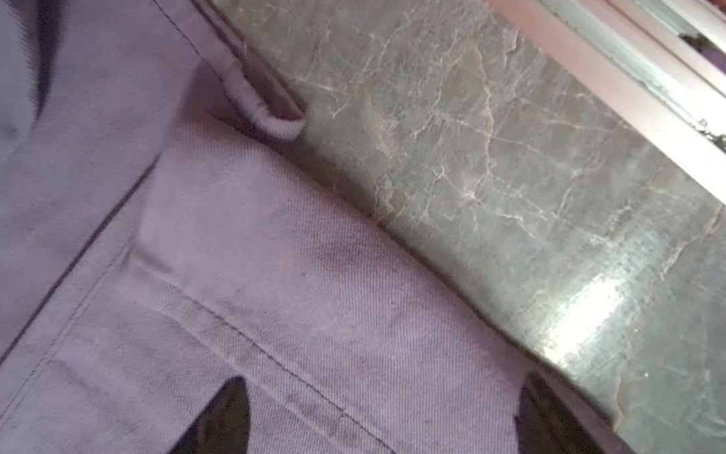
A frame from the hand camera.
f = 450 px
[request] Is the point at [615, 160] less than 34 cm out from the lens?
Options: Yes | No
[reply] Yes
[request] whats closer to the camera the point at [76, 365] or the point at [553, 305]
Options: the point at [553, 305] | the point at [76, 365]
[reply] the point at [553, 305]
[request] From where this photo was taken, how far away is the point at [50, 421]?
Options: 24.2 cm | 35.4 cm
[reply] 24.2 cm
[request] how far away is the point at [629, 318] from the camera in this shot
Options: 19.5 cm | 10.6 cm
[reply] 19.5 cm
[request] What's the depth to the point at [696, 365]?
Options: 19.5 cm | 33.1 cm
[reply] 19.5 cm
[request] how far the point at [50, 421] from the point at [629, 318]
Options: 27.0 cm | 17.2 cm
[reply] 27.0 cm
[request] How far is the point at [344, 402] to the point at [615, 160]?
Options: 4.7 cm | 8.5 cm | 15.3 cm | 2.6 cm
[reply] 15.3 cm
[request] Estimate the distance from the camera to the point at [344, 402].
Options: 48.0 cm | 4.5 cm | 21.8 cm | 9.9 cm
[reply] 21.8 cm
